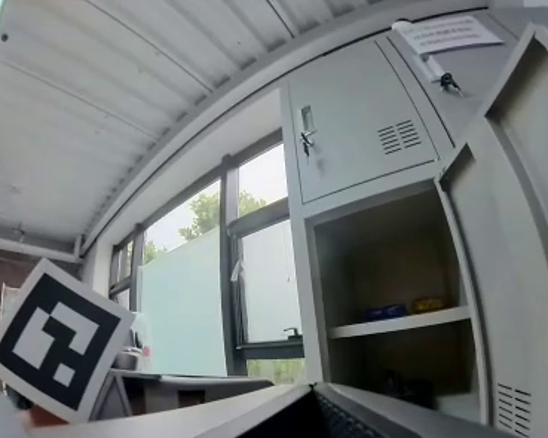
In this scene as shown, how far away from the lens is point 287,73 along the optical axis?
1.387m

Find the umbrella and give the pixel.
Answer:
(409, 383)

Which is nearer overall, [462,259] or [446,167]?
[462,259]

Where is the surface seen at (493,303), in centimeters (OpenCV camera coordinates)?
(25.9, 8.6, 17.5)

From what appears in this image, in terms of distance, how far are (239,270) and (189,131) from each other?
45.82 inches

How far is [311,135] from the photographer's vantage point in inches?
18.79

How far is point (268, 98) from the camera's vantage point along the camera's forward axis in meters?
1.458

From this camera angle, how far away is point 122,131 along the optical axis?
188.4cm

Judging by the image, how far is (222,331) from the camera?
54.88 inches

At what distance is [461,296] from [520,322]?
0.795 ft

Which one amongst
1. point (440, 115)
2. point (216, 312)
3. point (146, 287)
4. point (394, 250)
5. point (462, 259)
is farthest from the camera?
point (146, 287)

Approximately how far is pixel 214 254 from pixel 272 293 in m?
0.621

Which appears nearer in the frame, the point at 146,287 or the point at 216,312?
the point at 216,312

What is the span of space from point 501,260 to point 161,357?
2.453 meters

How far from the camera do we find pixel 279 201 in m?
1.385

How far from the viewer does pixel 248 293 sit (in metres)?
1.353

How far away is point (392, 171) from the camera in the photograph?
0.343 metres

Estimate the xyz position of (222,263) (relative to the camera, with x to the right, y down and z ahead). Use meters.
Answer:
(-0.352, 0.288, 1.486)
